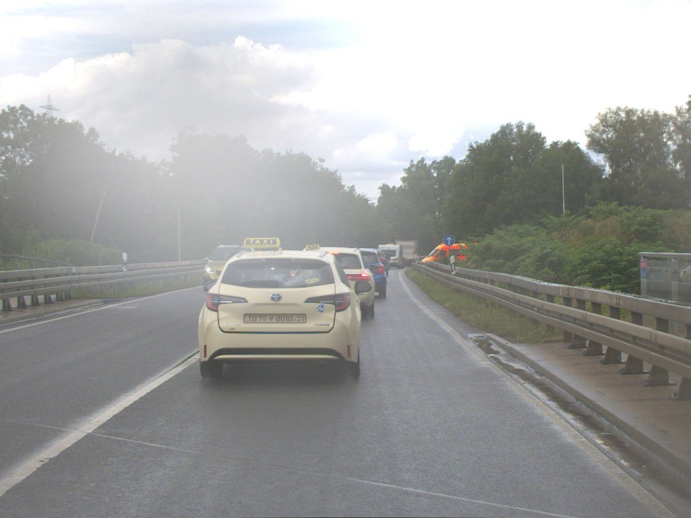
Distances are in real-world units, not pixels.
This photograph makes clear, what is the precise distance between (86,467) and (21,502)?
4.69 ft

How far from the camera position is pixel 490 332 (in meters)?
25.7

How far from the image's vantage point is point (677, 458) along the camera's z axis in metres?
10.1

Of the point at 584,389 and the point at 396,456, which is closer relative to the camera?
the point at 396,456

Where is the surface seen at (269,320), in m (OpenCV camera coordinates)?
(-0.78, 0.64, 15.29)

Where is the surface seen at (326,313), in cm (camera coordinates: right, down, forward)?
(-19, 56, 1524)

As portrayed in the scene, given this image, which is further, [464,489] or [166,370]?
[166,370]

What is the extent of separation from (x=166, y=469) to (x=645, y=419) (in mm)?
4231

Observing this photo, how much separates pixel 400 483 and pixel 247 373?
251 inches

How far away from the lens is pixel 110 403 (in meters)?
13.7

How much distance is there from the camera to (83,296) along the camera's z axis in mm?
36950

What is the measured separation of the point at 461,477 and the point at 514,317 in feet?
61.8

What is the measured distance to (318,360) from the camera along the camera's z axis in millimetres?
15214

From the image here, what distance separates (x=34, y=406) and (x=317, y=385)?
3.25 meters

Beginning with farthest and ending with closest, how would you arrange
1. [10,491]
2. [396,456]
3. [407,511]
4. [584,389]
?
[584,389] → [396,456] → [10,491] → [407,511]

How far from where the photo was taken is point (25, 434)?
37.9ft

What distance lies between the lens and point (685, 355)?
12592 mm

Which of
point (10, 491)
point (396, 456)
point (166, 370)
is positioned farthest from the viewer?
point (166, 370)

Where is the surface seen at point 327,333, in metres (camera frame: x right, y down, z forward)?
(-0.19, 0.76, 15.19)

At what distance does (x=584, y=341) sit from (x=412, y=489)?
425 inches

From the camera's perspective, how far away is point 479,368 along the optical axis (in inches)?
715

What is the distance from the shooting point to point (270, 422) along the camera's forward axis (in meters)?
12.4

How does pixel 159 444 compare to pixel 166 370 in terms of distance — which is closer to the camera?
pixel 159 444
